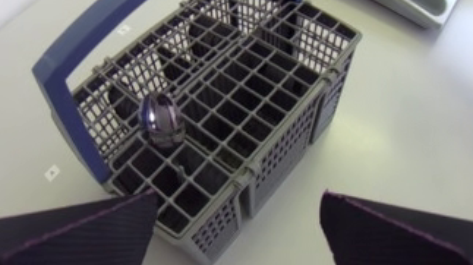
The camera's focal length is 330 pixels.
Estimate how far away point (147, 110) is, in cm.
20.1
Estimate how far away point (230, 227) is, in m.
0.25
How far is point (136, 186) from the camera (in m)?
0.20
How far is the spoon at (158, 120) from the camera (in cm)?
20.9
